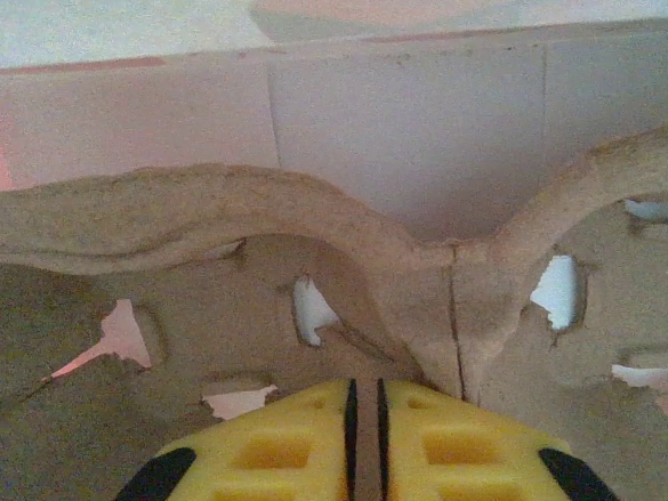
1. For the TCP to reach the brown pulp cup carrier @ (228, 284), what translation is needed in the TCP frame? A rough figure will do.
0.03 m to the left / 0.01 m up / 0.02 m forward
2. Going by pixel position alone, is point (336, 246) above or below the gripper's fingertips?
above
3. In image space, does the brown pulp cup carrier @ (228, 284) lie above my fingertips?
yes
